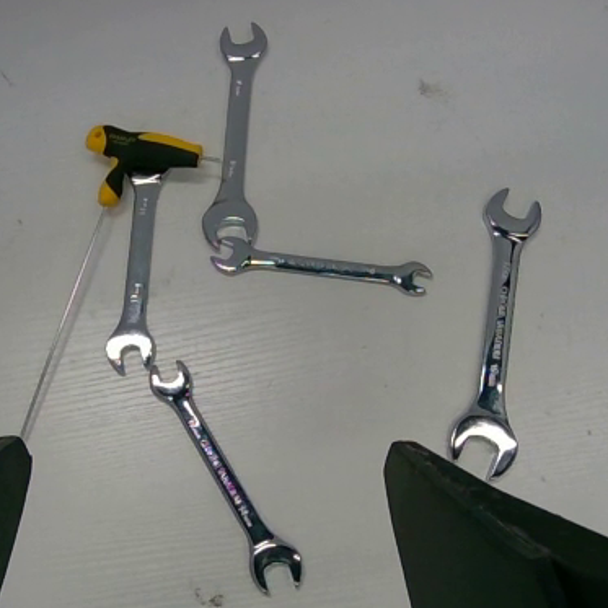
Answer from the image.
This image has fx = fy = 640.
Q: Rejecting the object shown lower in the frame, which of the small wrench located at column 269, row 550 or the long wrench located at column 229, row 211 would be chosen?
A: the long wrench
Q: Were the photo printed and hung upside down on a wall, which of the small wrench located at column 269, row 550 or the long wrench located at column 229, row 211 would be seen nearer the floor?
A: the long wrench
